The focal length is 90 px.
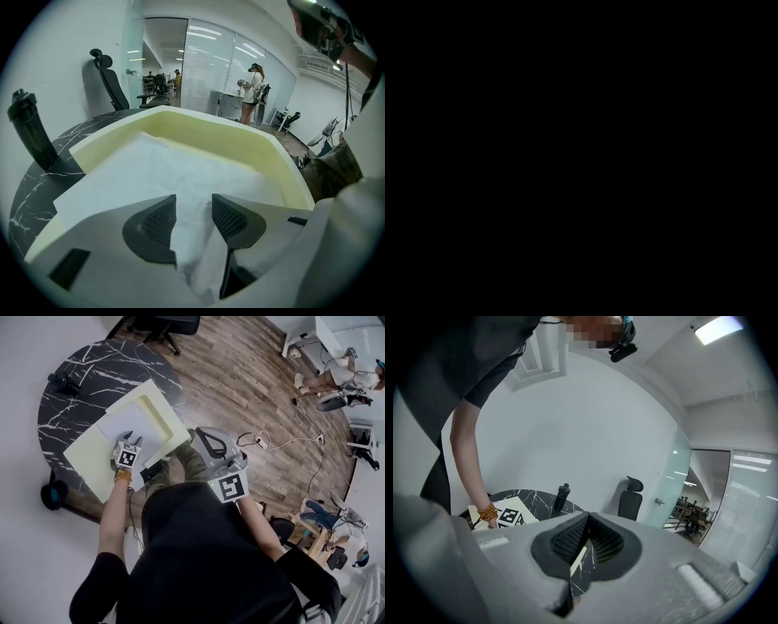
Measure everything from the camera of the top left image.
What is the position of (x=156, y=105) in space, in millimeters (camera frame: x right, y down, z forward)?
(-292, -379, 651)

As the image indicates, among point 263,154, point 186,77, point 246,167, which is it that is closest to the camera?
point 263,154

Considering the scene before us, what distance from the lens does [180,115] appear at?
194 millimetres

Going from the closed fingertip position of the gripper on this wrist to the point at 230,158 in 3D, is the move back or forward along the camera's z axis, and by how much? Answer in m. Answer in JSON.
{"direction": "forward", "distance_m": 0.097}

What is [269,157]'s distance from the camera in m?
0.146

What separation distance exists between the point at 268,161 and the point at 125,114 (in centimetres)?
51.8

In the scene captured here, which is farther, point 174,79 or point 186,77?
point 174,79

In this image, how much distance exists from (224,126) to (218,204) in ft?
0.481

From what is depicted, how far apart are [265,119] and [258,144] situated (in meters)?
3.773

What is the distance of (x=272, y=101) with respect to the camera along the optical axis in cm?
224.7

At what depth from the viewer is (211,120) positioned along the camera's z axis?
0.187 m

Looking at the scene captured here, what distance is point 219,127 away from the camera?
0.181m

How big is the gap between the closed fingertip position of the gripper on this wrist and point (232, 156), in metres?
0.134

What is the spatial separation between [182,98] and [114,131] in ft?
8.236

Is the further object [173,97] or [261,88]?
[173,97]

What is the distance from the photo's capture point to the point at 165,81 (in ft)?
11.156

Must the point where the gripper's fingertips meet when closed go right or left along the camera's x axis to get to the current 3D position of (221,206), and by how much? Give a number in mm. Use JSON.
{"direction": "right", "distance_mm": 20}

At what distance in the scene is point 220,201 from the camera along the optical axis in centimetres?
8.1

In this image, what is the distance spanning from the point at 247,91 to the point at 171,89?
3708mm

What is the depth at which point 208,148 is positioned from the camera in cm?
21.4

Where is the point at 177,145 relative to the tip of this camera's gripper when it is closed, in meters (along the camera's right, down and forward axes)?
(-0.048, -0.071, 0.115)

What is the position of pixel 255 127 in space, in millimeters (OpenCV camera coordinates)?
(1855, -769, 2360)

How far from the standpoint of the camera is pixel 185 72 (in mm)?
1751

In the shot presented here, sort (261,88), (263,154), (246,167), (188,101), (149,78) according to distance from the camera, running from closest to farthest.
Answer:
1. (263,154)
2. (246,167)
3. (261,88)
4. (188,101)
5. (149,78)

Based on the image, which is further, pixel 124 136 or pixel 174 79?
pixel 174 79

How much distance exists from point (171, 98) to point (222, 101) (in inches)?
119.06

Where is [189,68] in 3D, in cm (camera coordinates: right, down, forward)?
(-9.7, -201.0, 169.1)
